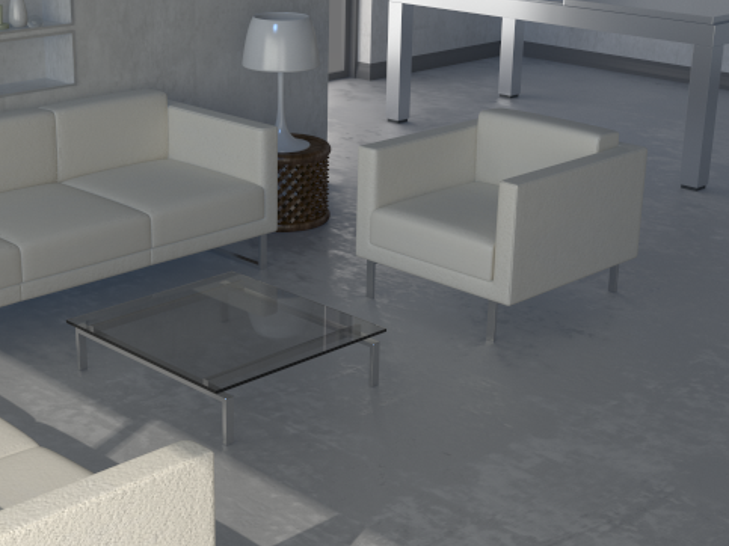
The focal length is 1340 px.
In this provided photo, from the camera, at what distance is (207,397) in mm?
4292

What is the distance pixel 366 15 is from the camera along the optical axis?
9169 millimetres

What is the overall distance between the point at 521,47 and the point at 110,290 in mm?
4317

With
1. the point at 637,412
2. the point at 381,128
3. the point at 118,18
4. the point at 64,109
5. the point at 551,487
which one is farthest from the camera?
the point at 381,128

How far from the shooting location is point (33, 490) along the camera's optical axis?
2.90 meters

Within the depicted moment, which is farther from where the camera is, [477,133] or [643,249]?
[643,249]

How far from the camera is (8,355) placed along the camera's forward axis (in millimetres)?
4570

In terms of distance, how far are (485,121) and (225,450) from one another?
201 centimetres

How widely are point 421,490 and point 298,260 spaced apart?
6.62ft

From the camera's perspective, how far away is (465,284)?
481 centimetres

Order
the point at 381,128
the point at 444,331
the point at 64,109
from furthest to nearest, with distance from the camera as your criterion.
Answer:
the point at 381,128 → the point at 64,109 → the point at 444,331

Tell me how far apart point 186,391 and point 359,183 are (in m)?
1.18

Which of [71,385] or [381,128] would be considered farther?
[381,128]

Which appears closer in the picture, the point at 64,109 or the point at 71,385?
the point at 71,385

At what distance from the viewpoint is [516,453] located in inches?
157

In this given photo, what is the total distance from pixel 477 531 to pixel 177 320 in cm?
136

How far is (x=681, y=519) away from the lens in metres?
3.65

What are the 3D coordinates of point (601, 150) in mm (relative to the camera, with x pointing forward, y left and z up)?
(5041, -877, 457)

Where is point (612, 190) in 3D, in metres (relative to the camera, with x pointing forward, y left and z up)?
(5.00, -0.91, 0.30)

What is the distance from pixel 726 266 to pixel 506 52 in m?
3.40

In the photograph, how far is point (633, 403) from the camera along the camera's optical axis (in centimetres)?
435

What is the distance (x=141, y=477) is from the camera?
2540 millimetres

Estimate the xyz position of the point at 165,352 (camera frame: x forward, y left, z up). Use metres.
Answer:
(4.15, 0.62, -0.25)
